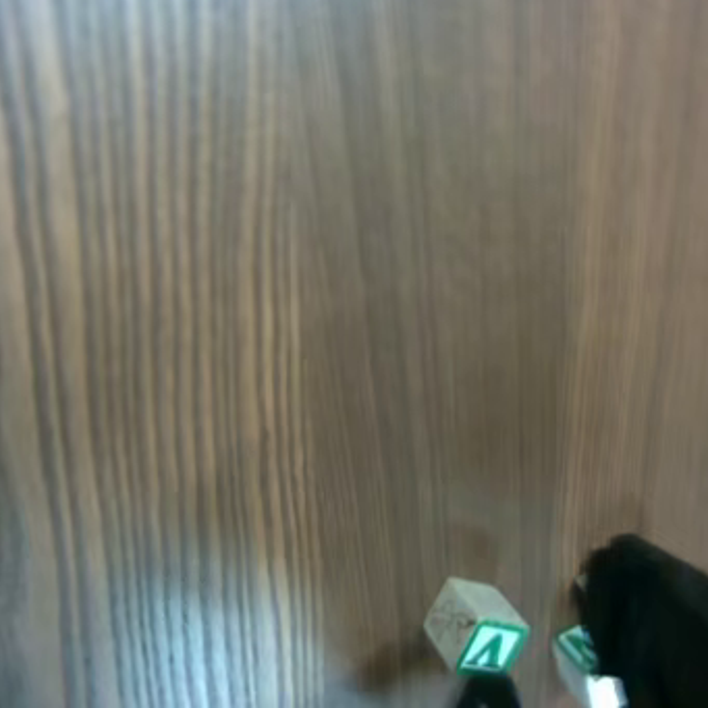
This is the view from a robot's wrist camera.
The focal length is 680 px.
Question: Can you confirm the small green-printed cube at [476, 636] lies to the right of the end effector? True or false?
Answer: True

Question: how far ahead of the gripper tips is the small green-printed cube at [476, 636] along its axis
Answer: Looks like 13.5cm.

